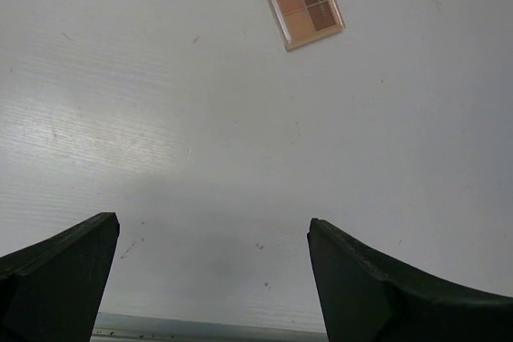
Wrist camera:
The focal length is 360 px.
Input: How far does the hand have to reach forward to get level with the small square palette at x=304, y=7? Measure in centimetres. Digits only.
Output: 28
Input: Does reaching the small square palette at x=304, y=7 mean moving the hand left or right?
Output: right
